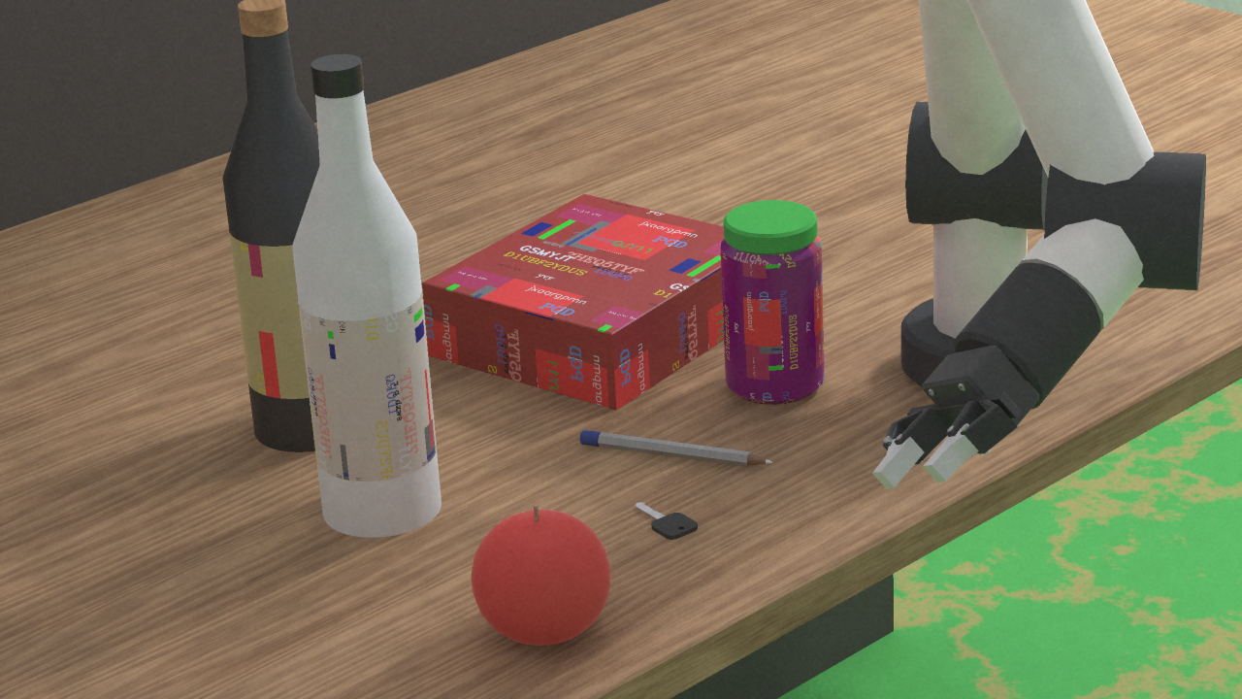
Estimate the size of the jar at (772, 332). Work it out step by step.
True size ≈ 13.8 cm
Endpoints: (769, 200), (775, 404)
Apparent size = √((775 − 769)² + (404 − 200)²) = 204 px
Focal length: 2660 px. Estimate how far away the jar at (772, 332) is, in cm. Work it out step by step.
Distance from the camera = focal length × true size ÷ apparent size = 2660 × 13.8 ÷ 204 = 179.9 cm
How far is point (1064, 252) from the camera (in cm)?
154.9
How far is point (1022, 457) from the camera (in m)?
1.718
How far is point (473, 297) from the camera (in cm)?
185.1
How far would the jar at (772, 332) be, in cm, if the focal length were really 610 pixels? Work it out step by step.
Distance from the camera = focal length × true size ÷ apparent size = 610 × 13.8 ÷ 204 = 41.3 cm
